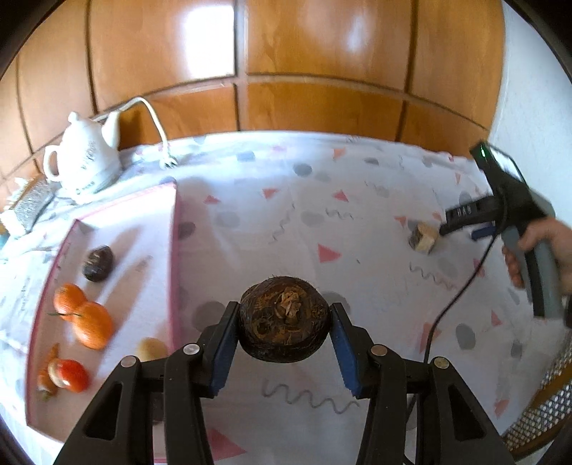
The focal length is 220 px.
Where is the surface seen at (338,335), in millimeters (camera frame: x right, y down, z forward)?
(25, 40, 94)

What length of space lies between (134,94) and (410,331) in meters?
0.650

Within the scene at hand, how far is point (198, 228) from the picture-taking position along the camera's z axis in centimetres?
24.8

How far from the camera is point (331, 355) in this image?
153 millimetres

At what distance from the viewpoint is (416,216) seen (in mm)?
292

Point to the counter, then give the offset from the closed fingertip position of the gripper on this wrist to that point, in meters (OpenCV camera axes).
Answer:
[286, 221], offset (0.003, -0.067, 0.136)

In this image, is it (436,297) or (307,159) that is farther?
(307,159)

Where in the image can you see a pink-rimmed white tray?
(174, 258)

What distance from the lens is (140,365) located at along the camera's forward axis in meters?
0.063

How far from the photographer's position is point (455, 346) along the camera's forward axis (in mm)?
147

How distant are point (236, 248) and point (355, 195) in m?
0.203

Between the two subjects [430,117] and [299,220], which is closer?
[299,220]

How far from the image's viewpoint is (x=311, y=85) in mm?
376

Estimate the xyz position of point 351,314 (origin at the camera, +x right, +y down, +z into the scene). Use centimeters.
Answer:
(5.9, 5.7, 18.0)

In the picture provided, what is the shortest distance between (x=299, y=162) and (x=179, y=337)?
1.070 feet

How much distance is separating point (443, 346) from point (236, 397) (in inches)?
7.22

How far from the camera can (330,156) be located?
365 mm

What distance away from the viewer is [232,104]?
393mm
